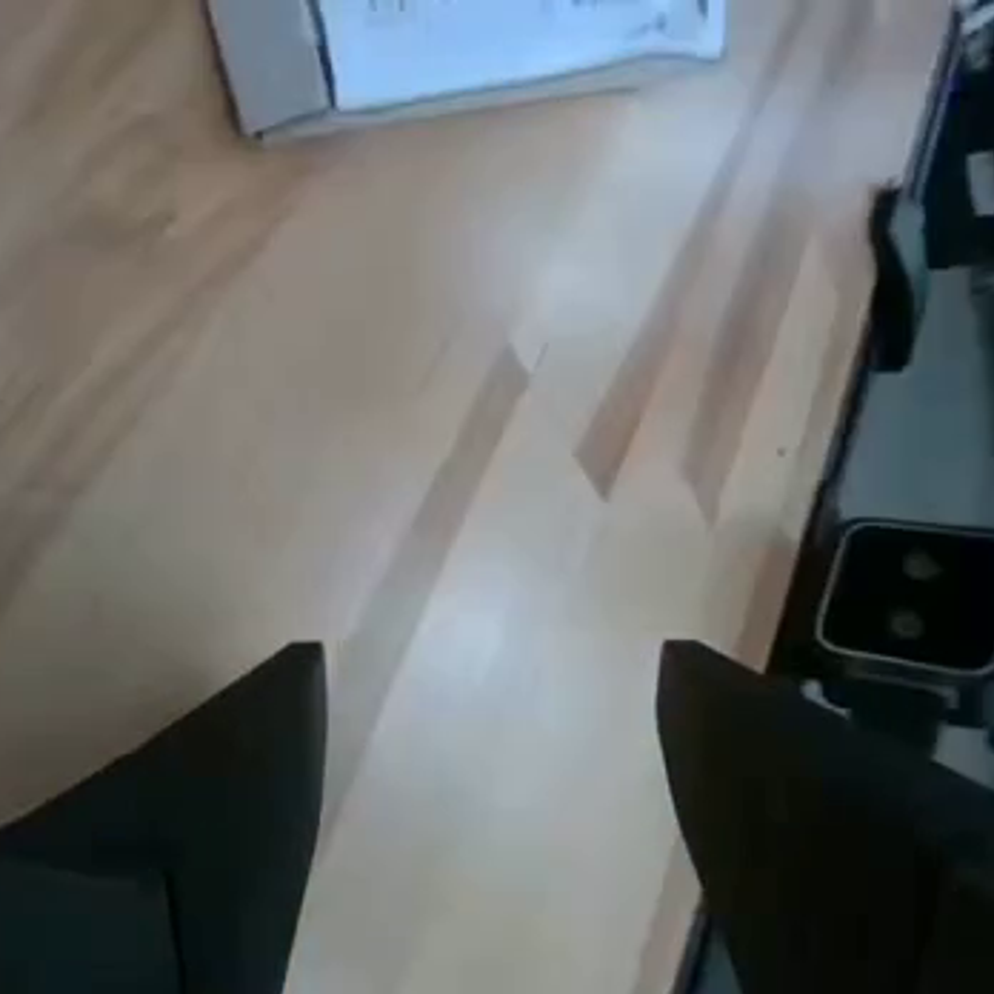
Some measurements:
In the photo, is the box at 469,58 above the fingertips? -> yes
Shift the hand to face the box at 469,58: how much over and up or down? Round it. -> 0.00m to the left / 0.07m up
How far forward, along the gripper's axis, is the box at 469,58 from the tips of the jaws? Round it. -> around 0.03m
